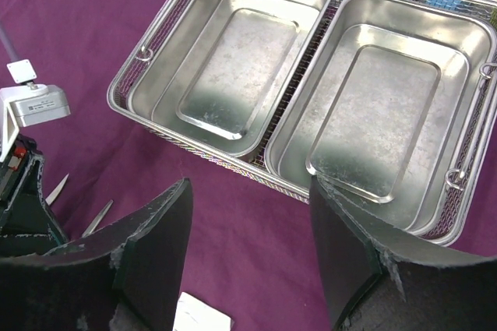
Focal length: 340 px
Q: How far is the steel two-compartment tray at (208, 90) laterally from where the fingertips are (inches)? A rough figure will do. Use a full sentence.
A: The side-to-side move that centers the gripper on the steel two-compartment tray at (208, 90) is 2 in left.
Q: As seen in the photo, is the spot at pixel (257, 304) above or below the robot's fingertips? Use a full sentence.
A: The spot at pixel (257, 304) appears below the robot's fingertips in the photo.
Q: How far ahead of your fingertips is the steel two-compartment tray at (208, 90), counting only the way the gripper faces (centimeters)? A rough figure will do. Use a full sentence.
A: Ignoring sideways offset, the steel two-compartment tray at (208, 90) is ahead of the fingertips along the gripper's pointing direction by 23 cm.
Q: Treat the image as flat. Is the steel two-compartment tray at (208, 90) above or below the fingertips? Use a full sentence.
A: The steel two-compartment tray at (208, 90) appears above the fingertips in the image.
